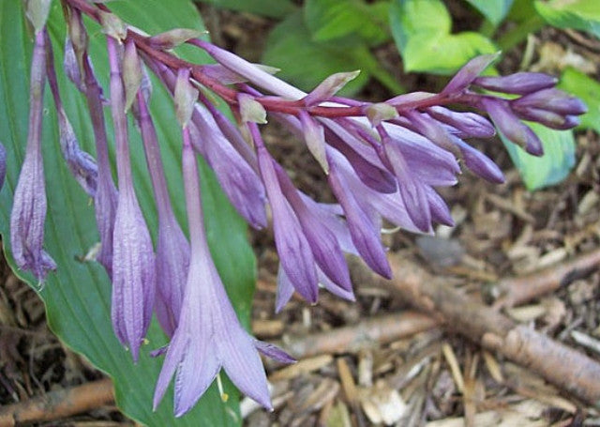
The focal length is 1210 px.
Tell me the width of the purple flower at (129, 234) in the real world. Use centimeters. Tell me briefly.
Something like 0.6 cm.
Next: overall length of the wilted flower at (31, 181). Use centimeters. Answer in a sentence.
I'd guess 3.9 cm.
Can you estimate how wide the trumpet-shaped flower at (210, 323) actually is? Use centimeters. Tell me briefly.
The trumpet-shaped flower at (210, 323): about 1.8 cm.
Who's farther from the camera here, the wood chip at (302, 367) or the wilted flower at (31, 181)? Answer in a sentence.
I'd go with the wood chip.
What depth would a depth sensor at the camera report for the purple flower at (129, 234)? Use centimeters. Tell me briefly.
About 19.4 cm.
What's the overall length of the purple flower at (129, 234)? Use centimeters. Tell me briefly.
About 5.2 cm.
